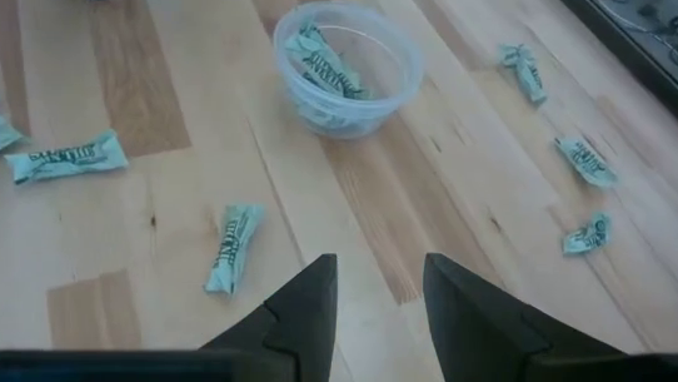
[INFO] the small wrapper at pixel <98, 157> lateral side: left
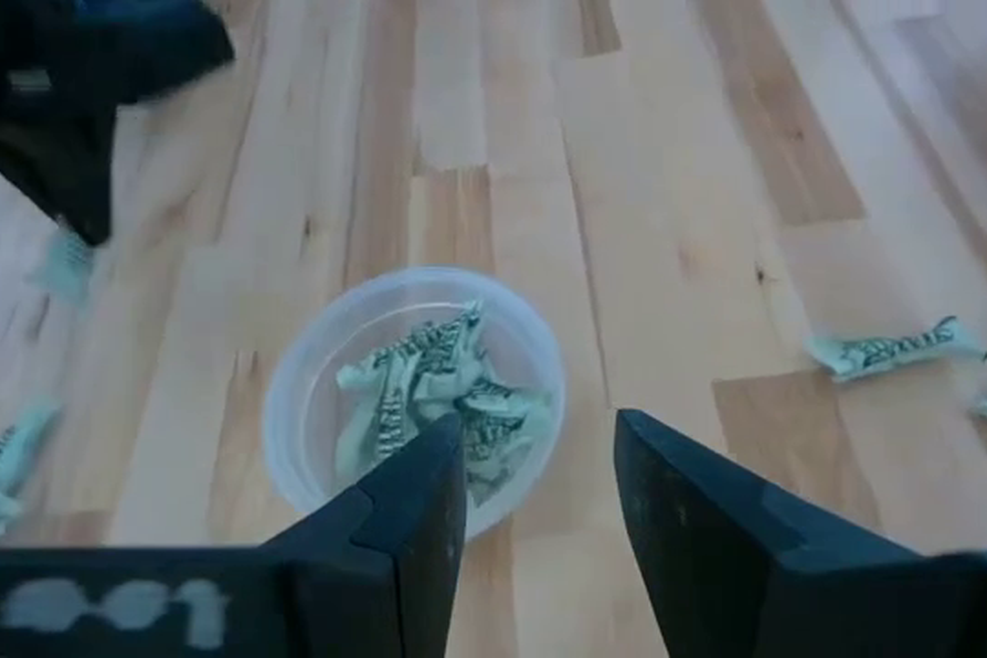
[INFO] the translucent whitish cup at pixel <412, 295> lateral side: left
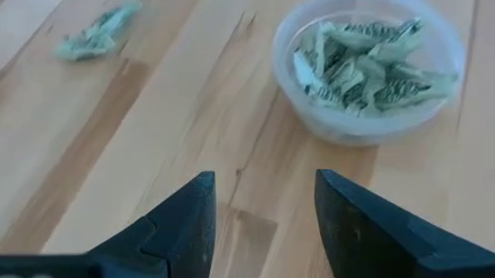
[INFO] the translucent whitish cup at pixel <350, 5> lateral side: right
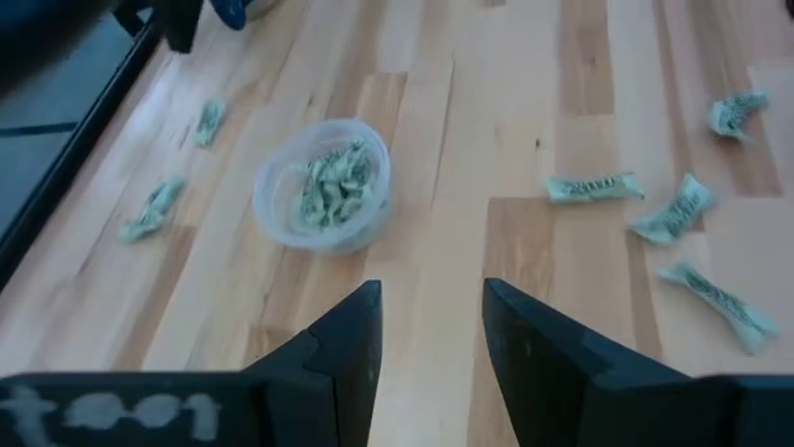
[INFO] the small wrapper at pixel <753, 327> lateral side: right
